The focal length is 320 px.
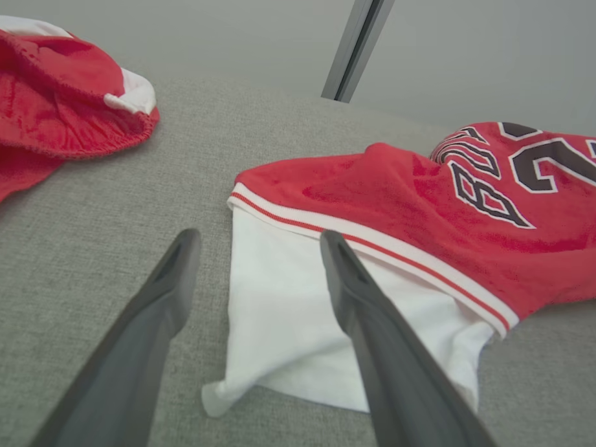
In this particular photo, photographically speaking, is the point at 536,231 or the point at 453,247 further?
the point at 536,231

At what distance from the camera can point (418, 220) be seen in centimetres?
19.1

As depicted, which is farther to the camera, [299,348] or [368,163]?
[368,163]

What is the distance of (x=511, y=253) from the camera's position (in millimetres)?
199

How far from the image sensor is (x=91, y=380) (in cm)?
5.7

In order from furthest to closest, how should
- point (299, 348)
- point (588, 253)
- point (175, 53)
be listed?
point (175, 53) → point (588, 253) → point (299, 348)

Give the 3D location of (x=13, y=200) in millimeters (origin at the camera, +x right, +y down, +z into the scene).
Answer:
(-147, -12, 147)

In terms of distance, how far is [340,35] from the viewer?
58.4 cm

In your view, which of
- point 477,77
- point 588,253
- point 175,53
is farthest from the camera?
point 477,77

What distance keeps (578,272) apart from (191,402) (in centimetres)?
22.3

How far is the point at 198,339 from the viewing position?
0.132m

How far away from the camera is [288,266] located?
171mm

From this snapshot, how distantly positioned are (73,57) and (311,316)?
270mm

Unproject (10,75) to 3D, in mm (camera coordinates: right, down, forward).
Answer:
(-172, -89, 167)

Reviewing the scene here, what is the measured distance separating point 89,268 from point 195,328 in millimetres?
57

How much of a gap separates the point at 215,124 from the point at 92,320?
0.580 ft

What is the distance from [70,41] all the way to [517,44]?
73.4 centimetres

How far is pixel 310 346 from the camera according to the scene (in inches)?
5.57

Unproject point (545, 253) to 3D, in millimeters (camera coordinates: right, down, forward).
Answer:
(150, 18, 200)

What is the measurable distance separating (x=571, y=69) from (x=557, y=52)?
2.12 inches

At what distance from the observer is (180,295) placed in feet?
0.267

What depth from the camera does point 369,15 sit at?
58.5 cm

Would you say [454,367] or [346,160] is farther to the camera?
[346,160]
